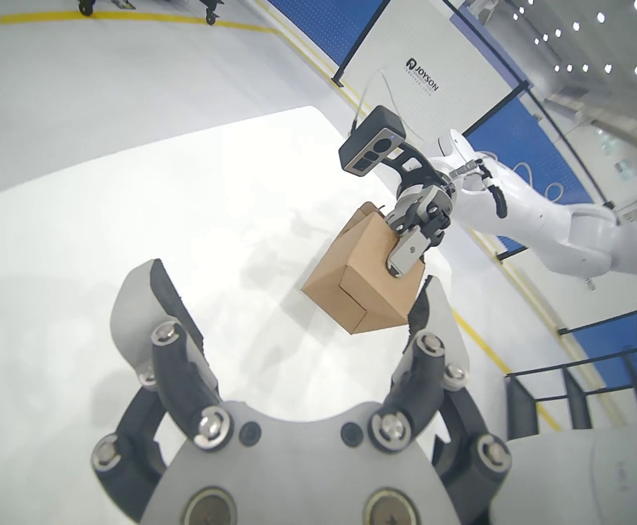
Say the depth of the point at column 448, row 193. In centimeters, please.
28.3
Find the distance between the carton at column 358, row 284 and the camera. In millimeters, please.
208
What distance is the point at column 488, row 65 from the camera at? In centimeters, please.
194.1
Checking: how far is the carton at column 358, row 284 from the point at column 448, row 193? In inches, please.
7.2
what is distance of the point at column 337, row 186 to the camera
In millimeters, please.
509
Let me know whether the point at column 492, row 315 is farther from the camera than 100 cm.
Yes
